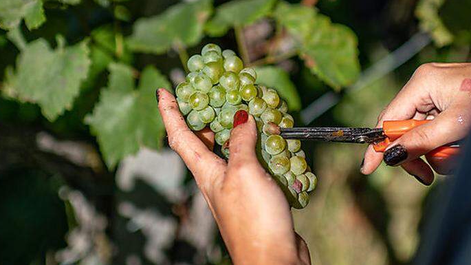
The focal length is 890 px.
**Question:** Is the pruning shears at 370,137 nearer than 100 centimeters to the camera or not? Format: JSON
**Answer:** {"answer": true}

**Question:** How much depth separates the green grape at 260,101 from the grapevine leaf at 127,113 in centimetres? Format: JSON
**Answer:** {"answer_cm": 18.9}

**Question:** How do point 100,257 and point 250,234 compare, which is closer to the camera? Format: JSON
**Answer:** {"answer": "point 250,234"}

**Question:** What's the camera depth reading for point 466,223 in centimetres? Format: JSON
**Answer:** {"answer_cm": 44.8}

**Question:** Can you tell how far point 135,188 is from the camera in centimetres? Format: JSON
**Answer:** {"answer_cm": 101.7}

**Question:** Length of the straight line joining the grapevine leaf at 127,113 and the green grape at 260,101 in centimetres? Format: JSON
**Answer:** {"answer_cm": 22.5}

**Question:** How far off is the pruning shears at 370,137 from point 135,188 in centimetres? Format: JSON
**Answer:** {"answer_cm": 42.5}

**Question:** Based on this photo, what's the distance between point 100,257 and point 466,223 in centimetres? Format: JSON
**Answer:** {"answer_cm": 72.4}

